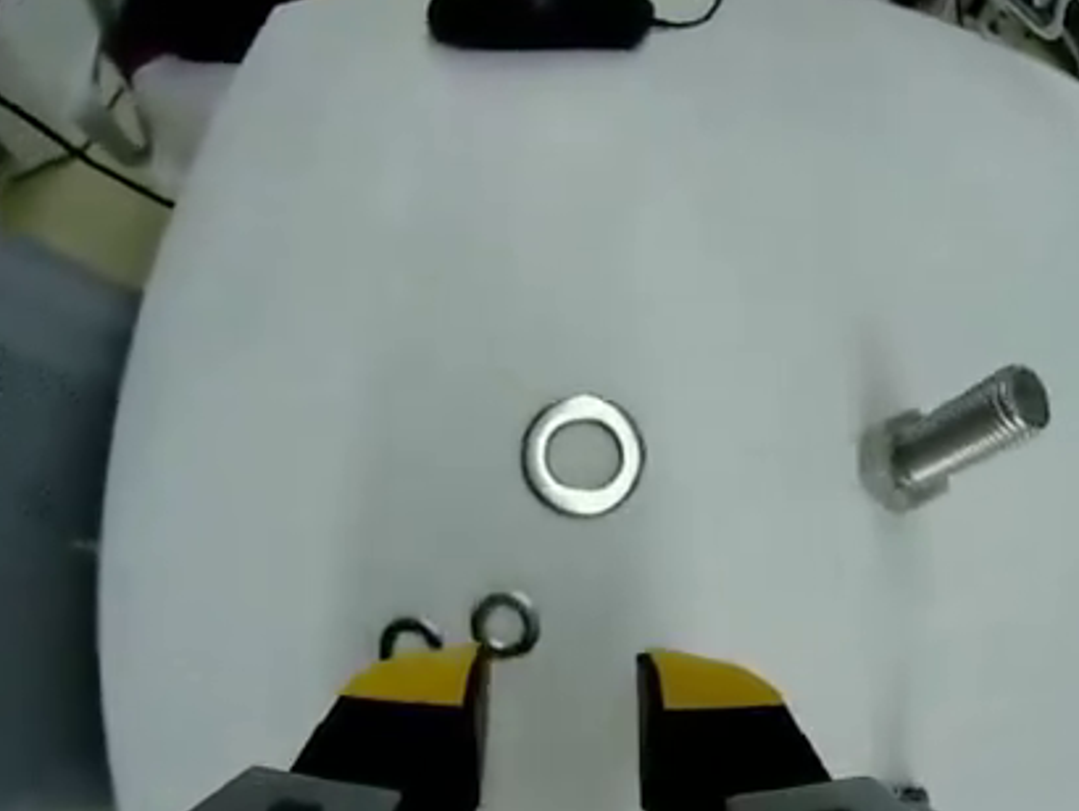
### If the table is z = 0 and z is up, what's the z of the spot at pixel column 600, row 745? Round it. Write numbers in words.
Zero centimetres.

